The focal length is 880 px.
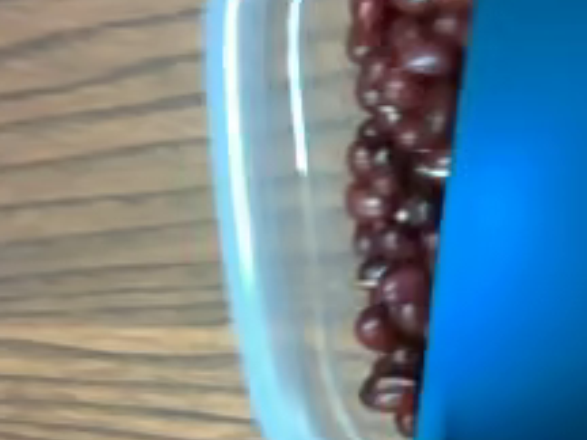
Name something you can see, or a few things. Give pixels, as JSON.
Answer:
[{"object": "clear plastic rounded-rectangle tub", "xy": [267, 376]}]

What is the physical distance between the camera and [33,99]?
20.8cm

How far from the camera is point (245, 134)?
4.48 inches

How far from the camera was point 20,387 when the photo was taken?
0.741ft

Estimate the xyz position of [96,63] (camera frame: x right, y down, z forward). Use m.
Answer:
(-0.041, -0.033, 0.200)

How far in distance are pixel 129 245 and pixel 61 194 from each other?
0.064 feet

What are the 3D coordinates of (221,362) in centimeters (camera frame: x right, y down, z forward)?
(-1.6, 3.3, 20.4)

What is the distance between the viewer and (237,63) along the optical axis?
11.3 cm

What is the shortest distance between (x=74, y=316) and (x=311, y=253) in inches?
4.35

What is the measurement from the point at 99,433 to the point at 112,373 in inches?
0.67

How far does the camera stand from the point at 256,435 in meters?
0.205

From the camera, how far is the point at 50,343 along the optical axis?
0.220 meters

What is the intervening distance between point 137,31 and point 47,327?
74 mm

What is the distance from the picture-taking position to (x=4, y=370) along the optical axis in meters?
0.226

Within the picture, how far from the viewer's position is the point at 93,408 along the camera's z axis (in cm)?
21.9
